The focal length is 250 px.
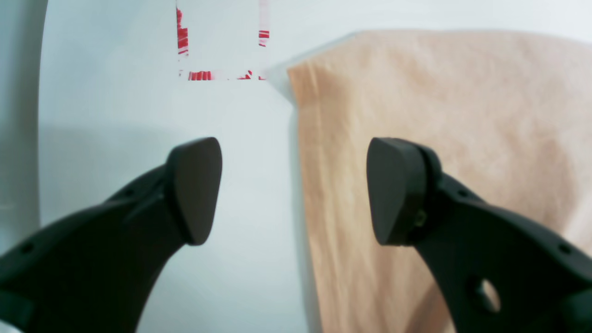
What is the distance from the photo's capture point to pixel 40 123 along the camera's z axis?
249mm

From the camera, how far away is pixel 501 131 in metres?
0.20

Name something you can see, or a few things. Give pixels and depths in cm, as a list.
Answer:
- shirt [439,106]: 21.0 cm

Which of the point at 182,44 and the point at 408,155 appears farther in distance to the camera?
the point at 182,44

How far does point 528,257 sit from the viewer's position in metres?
0.05

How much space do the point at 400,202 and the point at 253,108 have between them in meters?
0.18

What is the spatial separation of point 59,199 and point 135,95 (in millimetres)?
129

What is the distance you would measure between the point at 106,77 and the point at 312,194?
0.23 meters

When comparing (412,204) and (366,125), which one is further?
(366,125)

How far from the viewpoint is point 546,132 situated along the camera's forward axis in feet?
0.66

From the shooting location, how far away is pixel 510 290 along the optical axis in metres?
0.06

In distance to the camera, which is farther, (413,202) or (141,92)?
(141,92)

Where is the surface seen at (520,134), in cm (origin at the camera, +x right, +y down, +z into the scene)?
(18.0, -2.8, 20.4)

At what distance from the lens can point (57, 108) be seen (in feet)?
0.81

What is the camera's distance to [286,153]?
0.730ft

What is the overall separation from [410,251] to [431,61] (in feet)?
0.53

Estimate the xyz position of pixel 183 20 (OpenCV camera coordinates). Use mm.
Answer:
(-110, -139, 233)

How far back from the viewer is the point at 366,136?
8.47 inches
